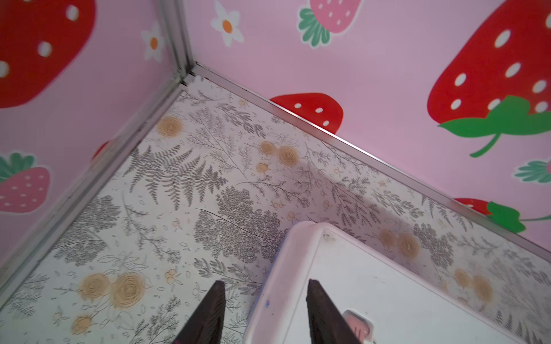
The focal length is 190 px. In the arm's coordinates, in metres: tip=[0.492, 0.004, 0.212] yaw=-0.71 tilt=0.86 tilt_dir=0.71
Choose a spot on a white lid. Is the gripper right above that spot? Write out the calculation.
White lid: pixel (387, 297)
Spot straight below the gripper: (240, 272)
Error right in the image ≈ 0.134 m
Error up in the image ≈ -0.018 m
Image right, in the arm's axes = (cos(yaw), sin(yaw)) = (cos(-0.71), sin(-0.71)) = (0.758, -0.652)
Image up, in the arm's axes = (-sin(yaw), cos(yaw)) = (0.652, 0.758)
Move = error right × image right + error up × image up = 0.134 × (0.758, -0.652) + (-0.018) × (0.652, 0.758) = (0.090, -0.101) m
Target = tip + move = (0.492, 0.004) + (0.090, -0.101) = (0.582, -0.097) m
Length of the move = √(0.090² + (-0.101)²) = 0.135 m
Lined up (within 0.02 m)? 0.135 ≥ 0.02, so no
